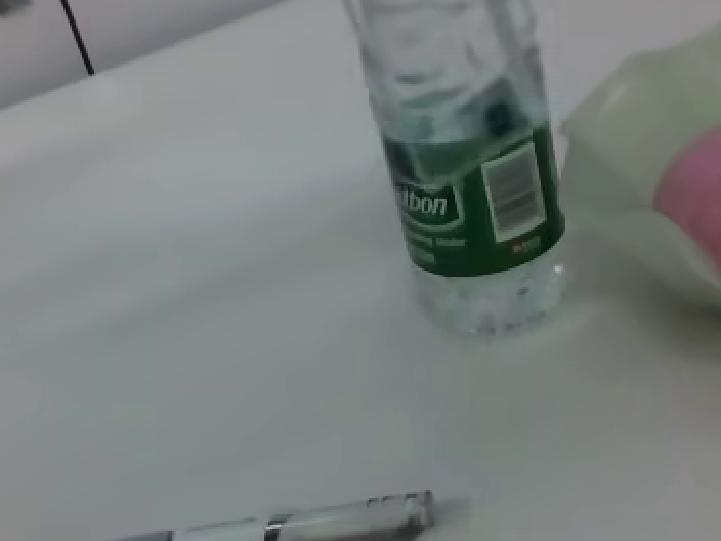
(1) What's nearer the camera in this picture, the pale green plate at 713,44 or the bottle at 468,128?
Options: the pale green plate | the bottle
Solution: the bottle
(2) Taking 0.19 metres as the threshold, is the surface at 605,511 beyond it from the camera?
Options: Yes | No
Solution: Yes
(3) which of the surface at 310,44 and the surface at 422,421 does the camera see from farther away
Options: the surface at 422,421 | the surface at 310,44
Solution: the surface at 310,44
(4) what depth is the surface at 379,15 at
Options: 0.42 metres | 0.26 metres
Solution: 0.42 metres
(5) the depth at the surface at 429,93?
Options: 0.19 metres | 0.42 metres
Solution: 0.42 metres
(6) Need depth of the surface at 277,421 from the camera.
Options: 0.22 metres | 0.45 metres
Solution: 0.45 metres
